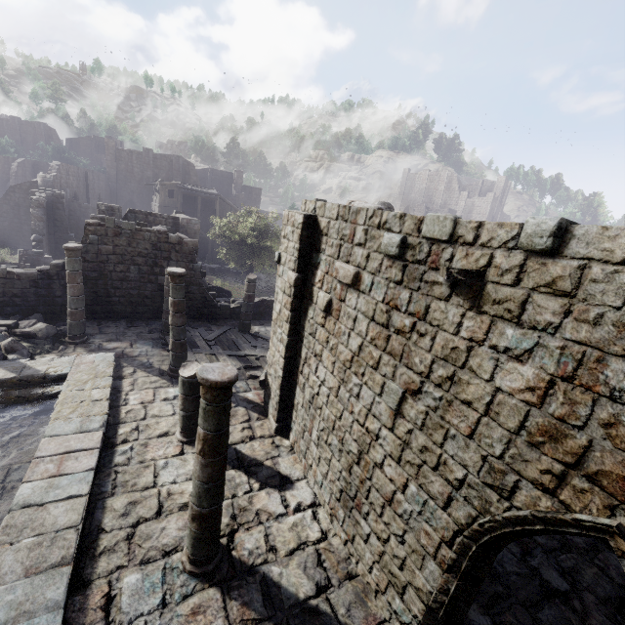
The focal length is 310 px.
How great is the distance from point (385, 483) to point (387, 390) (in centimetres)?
172

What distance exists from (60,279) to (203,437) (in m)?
13.7

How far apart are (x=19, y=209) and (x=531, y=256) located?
4226 cm

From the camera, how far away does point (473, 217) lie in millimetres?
64188

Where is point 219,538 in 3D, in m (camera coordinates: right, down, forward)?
(-1.73, 4.18, 5.78)

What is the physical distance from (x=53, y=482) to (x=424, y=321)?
8079 mm

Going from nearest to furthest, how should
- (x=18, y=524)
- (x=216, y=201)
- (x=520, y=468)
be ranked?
(x=520, y=468) → (x=18, y=524) → (x=216, y=201)

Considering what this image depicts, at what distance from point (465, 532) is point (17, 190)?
42.5 m

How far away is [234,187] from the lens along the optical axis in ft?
190

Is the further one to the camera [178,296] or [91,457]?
[178,296]

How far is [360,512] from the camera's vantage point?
6.22 meters

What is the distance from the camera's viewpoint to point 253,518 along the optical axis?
22.8 ft

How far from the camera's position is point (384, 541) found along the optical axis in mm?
5625

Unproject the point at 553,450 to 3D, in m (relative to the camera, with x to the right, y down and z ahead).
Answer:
(2.57, 1.48, 3.34)

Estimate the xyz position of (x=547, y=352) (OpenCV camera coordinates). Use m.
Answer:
(2.56, 0.43, 3.40)

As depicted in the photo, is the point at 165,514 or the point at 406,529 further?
the point at 165,514

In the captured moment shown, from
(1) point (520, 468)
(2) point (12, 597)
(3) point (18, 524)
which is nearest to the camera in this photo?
(1) point (520, 468)

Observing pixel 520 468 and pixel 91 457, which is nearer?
pixel 520 468

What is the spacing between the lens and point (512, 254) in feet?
12.3

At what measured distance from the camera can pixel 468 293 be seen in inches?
168

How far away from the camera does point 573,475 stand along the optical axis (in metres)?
3.18

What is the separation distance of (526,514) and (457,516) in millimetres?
1094

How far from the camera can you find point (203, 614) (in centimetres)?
515
